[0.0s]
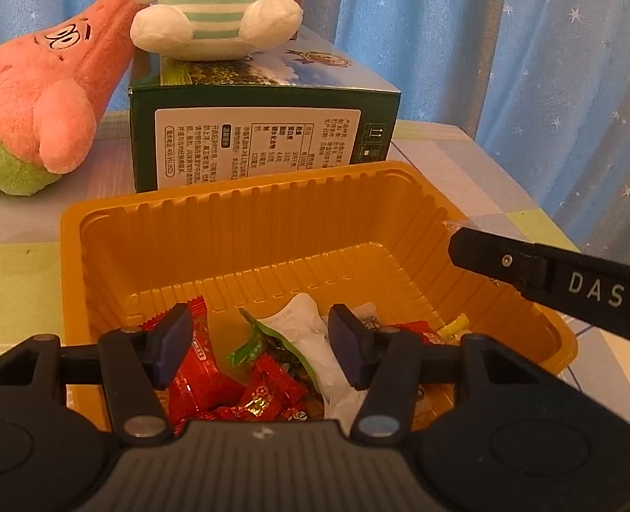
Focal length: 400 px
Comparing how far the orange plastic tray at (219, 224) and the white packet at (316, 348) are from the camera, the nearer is the white packet.
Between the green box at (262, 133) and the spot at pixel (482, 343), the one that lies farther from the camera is the green box at (262, 133).
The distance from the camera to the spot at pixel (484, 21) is 0.48 meters.
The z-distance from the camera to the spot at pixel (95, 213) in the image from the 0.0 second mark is 0.22 meters.
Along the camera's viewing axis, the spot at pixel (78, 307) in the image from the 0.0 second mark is 0.17 meters out.
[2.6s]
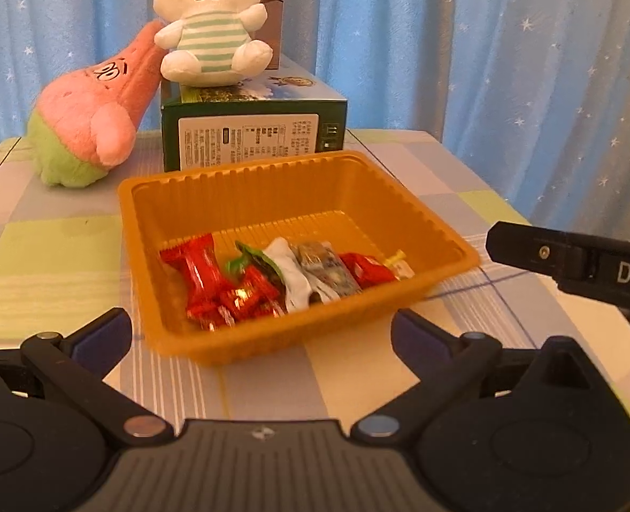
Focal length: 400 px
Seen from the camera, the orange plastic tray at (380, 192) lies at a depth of 0.42 meters.
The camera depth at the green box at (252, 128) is 0.41 meters.
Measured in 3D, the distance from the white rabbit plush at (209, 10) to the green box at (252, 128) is 0.14 meters.
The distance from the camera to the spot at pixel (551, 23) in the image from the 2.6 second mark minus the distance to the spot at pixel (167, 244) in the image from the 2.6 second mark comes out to 0.22 meters.
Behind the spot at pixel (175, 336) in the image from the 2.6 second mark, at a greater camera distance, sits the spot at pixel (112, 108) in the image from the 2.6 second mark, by 0.18 meters.
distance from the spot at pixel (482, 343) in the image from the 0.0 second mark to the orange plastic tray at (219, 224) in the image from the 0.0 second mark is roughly 0.21 meters
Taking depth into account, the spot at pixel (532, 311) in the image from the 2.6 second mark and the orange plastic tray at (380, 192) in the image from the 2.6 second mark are 0.22 meters apart.
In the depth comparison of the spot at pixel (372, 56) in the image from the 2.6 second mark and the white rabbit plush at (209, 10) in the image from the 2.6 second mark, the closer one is the white rabbit plush at (209, 10) in the image from the 2.6 second mark.
